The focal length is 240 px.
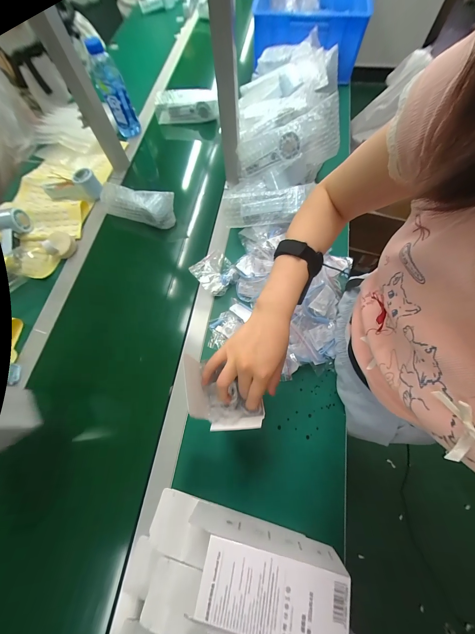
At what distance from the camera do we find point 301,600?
0.265 meters

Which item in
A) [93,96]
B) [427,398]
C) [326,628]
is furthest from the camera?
[93,96]

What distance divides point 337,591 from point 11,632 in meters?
0.807

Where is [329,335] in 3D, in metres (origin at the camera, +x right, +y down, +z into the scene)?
(0.187, 0.037, 0.490)

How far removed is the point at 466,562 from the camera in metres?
0.935

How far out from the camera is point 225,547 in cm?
28.5

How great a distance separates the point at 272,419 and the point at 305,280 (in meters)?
0.282

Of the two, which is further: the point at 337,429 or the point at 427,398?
the point at 337,429

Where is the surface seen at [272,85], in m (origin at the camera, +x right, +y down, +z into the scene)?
(0.092, -0.605, 0.635)

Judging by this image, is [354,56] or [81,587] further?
[354,56]

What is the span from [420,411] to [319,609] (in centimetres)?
25.3

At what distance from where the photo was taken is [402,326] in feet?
0.697

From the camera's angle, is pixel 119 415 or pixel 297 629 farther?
pixel 119 415

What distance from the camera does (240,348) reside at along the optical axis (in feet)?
0.965

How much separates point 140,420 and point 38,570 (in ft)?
1.406

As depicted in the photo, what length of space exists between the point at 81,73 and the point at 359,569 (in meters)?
1.774

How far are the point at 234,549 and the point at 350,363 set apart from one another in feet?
0.964

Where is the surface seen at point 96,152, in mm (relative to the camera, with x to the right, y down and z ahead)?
(-403, -470, 695)

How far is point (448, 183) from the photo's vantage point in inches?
5.78

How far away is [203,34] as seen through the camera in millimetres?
1048

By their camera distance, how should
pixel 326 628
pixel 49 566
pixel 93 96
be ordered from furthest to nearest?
pixel 49 566
pixel 93 96
pixel 326 628

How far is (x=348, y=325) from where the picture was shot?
15.67 inches

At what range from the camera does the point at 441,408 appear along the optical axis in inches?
7.11
